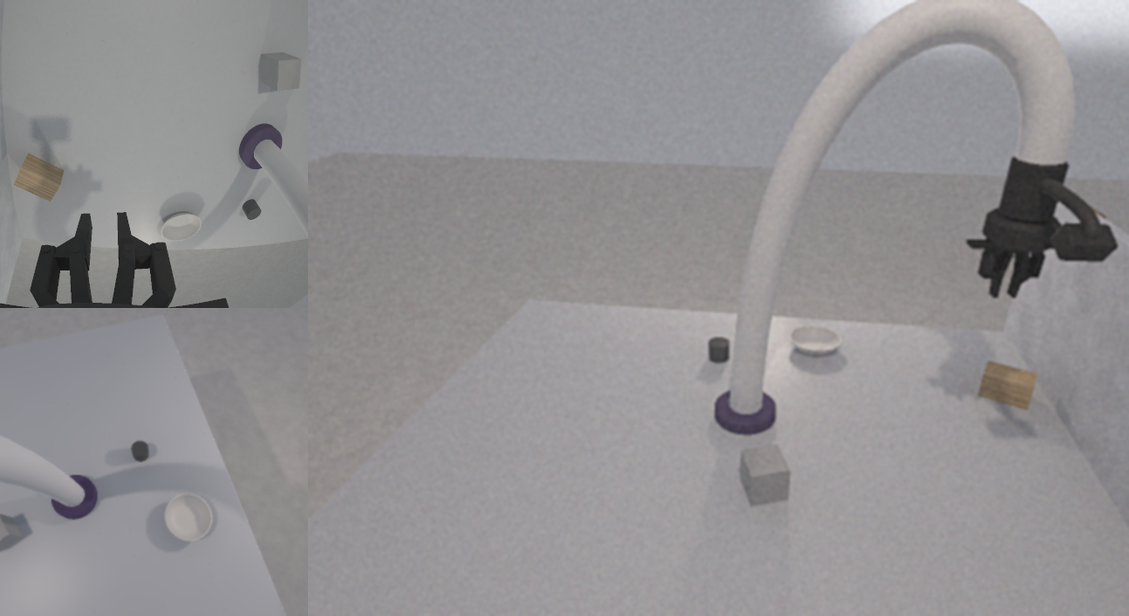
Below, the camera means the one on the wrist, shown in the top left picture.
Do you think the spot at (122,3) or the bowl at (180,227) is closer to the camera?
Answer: The spot at (122,3).
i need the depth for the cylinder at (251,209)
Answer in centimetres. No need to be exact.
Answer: 49 centimetres.
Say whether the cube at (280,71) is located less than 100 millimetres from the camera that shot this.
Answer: No.
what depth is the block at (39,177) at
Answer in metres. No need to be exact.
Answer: 0.34 metres.
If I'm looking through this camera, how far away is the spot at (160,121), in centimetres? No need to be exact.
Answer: 37 centimetres.
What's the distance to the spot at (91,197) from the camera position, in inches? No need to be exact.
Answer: 17 inches.
